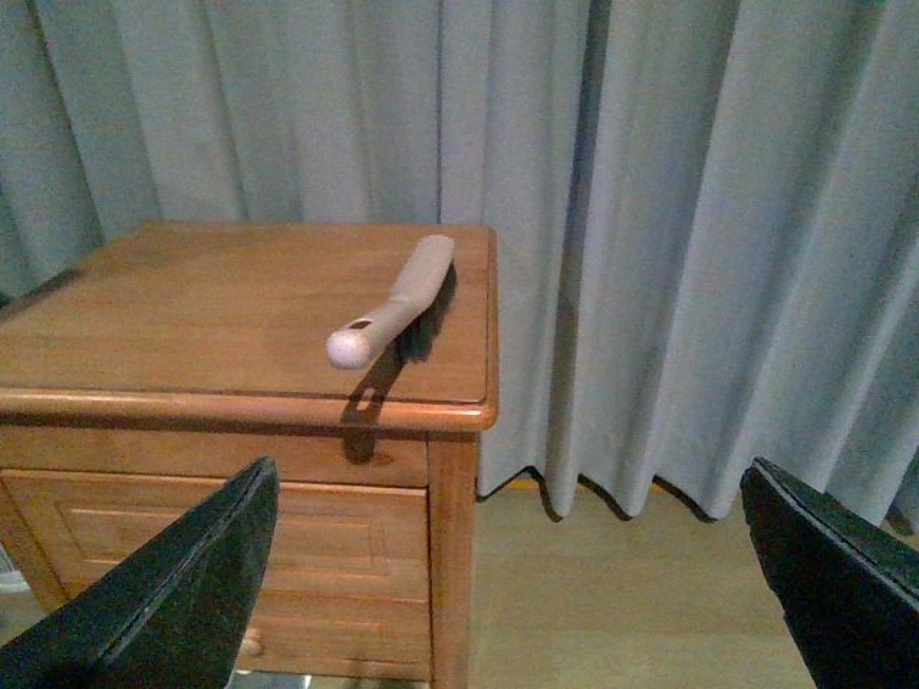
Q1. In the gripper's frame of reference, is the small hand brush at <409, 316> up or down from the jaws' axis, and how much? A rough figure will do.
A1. 12 cm down

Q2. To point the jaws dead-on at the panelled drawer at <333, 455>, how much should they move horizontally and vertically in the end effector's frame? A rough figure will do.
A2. 11 cm to the left; 24 cm down

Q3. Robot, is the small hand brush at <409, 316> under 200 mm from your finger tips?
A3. No

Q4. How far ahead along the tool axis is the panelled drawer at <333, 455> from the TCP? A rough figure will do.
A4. 28 cm

